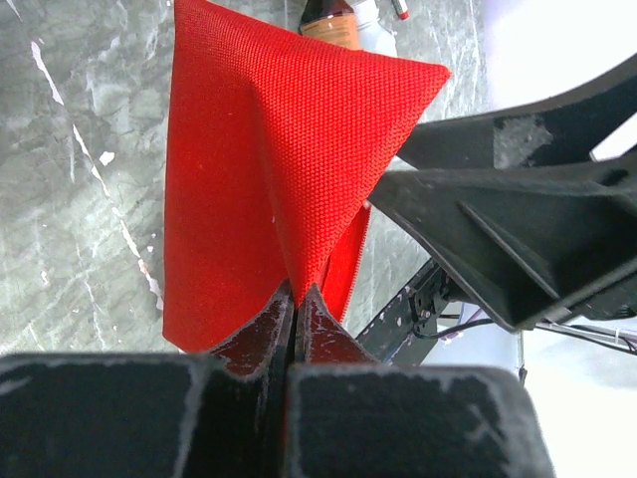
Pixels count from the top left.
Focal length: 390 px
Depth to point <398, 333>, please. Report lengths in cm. 48.3 centimetres
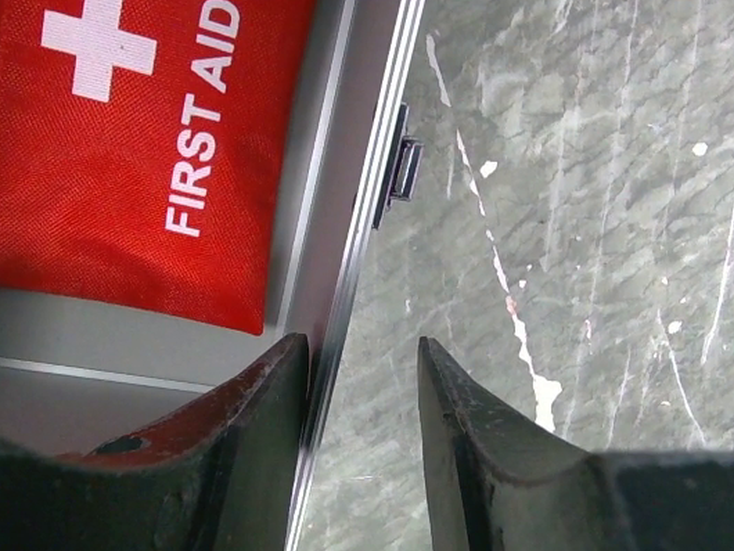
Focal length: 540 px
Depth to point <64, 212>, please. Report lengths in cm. 20.3 centimetres
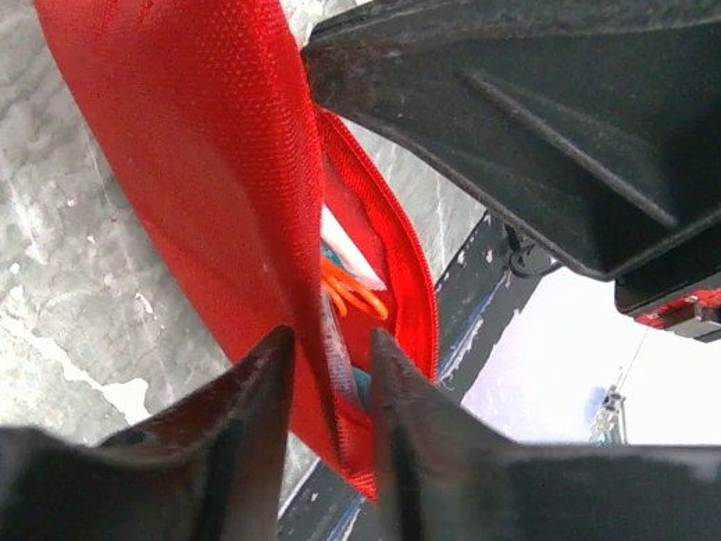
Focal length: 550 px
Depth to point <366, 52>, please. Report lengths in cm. 10.0 centimetres
